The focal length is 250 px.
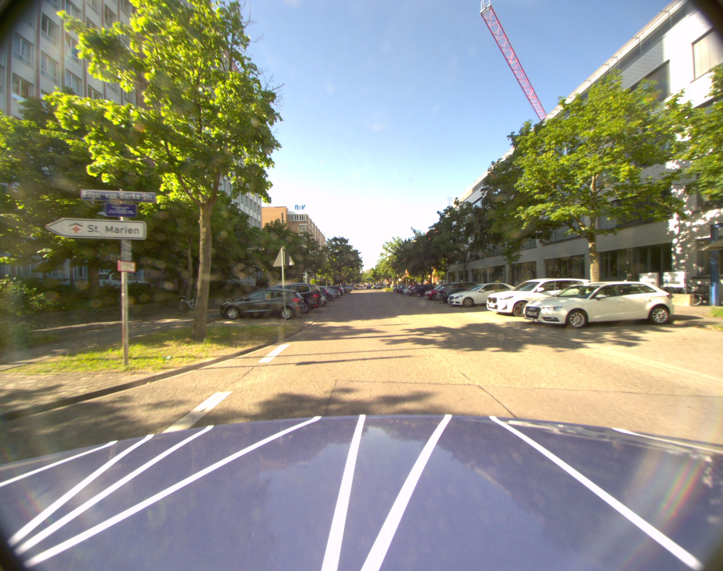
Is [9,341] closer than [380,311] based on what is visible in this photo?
Yes

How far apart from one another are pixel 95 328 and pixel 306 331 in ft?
27.4

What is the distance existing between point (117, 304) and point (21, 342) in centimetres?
837

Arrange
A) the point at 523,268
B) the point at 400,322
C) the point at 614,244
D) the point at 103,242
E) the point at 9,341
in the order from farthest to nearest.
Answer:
the point at 523,268 > the point at 614,244 > the point at 400,322 > the point at 9,341 > the point at 103,242

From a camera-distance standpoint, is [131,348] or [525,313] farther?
[525,313]

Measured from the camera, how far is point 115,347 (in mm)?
6908

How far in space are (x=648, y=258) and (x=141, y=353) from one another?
25659 mm

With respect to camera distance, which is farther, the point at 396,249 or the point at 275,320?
the point at 396,249

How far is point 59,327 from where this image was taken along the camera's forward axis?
33.8ft

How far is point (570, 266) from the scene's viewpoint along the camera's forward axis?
81.3 ft

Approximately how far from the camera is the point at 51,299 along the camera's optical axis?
39.3ft

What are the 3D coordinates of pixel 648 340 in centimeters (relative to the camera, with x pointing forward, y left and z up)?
(670, -756, -136)

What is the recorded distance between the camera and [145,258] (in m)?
14.6

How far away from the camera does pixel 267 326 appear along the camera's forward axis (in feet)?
34.8

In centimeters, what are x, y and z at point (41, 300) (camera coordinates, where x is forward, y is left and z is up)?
(1094, 1385, -54)

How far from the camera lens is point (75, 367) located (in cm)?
523

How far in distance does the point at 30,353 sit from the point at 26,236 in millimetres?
8123

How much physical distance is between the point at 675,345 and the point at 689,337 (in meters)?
1.26

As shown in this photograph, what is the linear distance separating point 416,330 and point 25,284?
1660cm

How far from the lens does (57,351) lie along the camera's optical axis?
664 centimetres

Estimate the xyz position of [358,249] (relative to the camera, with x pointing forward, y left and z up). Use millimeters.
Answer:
(54563, 1051, 8305)

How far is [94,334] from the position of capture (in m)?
8.88

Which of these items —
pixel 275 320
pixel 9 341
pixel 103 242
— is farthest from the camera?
pixel 275 320
